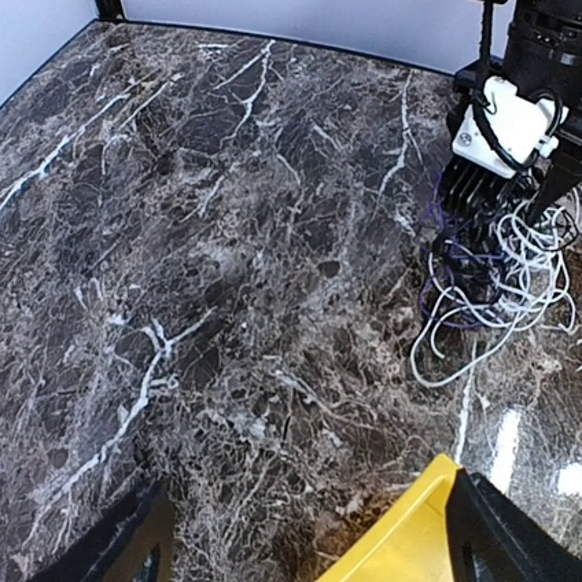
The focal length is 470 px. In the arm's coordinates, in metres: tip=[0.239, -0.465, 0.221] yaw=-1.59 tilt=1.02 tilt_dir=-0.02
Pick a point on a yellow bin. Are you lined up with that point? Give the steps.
Yellow bin: at (404, 548)
Going straight down, the gripper lands at: (306, 528)
Offset right in the image ≈ 0.060 m
Offset up in the image ≈ -0.017 m
Image right, in the arm's axes = (cos(yaw), sin(yaw)) = (cos(-1.59), sin(-1.59)) = (-0.019, -1.000)
Image up, in the arm's axes = (-sin(yaw), cos(yaw)) = (1.000, -0.019)
Move = offset right × image right + offset up × image up = 0.060 × (-0.019, -1.000) + (-0.017) × (1.000, -0.019) = (-0.018, -0.060) m
Goal = tip + move = (0.239, -0.465) + (-0.018, -0.060) = (0.221, -0.525) m
Length of the move = √((-0.018)² + (-0.060)²) = 0.063 m
Lined up (within 0.02 m)? 0.063 ≥ 0.02, so no
